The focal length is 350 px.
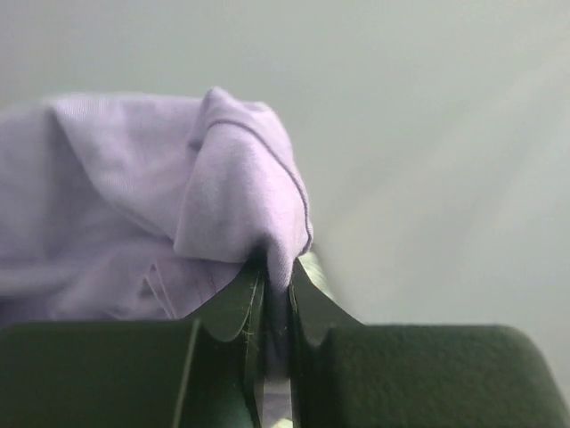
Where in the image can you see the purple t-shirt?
(178, 205)

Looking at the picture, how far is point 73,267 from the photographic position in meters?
0.172

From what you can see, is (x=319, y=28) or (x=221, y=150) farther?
(x=319, y=28)

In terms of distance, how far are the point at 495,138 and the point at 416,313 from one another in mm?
441

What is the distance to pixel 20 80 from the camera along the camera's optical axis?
43.6cm

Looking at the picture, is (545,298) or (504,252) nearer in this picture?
(545,298)

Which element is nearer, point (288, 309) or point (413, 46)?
point (288, 309)

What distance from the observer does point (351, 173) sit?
2.544ft

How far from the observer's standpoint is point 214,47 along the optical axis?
49.4 cm

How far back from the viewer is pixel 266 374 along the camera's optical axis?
10.7 centimetres

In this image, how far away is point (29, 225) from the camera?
6.62 inches

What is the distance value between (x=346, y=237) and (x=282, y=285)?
751 millimetres

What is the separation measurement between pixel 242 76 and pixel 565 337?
75.4 cm

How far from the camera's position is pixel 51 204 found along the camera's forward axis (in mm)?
169

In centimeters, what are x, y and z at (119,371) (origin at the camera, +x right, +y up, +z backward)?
(-1.4, -1.3, -3.0)

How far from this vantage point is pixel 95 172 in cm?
15.7

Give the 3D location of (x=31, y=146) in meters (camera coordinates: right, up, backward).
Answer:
(-0.116, 0.033, -0.162)

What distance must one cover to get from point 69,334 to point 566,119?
2.964 feet
